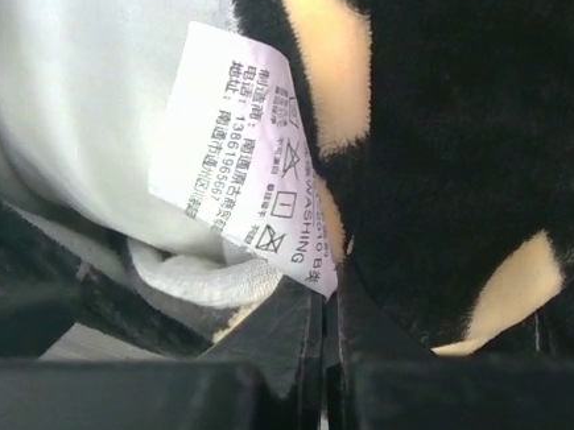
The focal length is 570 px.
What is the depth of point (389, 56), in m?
0.169
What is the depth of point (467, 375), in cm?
3.4
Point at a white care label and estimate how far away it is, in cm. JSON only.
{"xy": [247, 157], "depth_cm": 13.3}
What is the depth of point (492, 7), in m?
0.171
